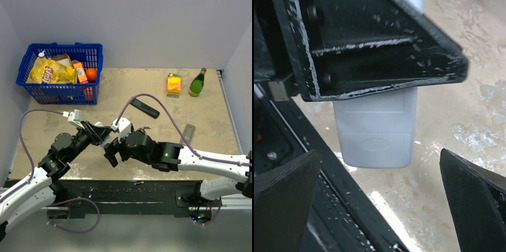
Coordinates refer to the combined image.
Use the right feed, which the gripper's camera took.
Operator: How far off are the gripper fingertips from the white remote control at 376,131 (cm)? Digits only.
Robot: 2.0
